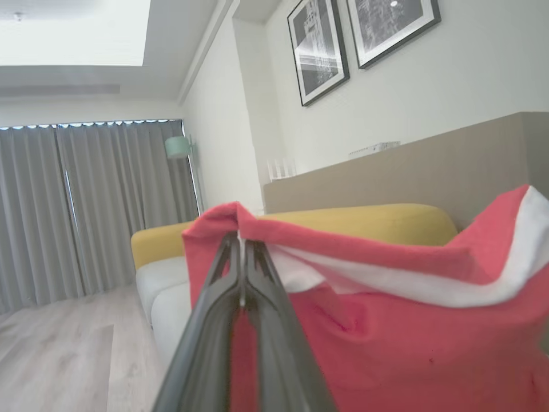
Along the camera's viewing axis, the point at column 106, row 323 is 2.05 meters out.
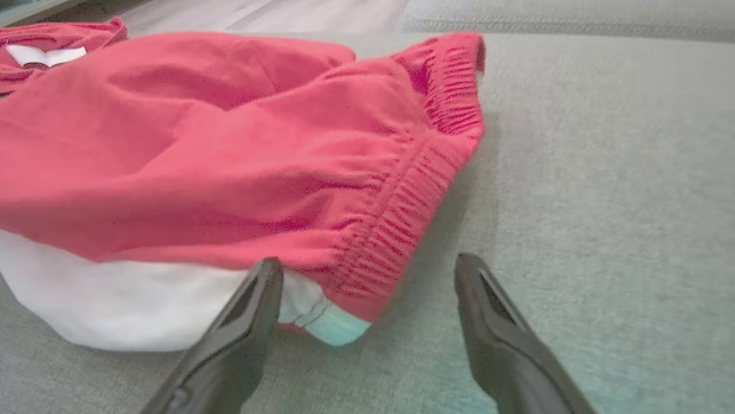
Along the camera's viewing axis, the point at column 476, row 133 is 0.17 meters out.
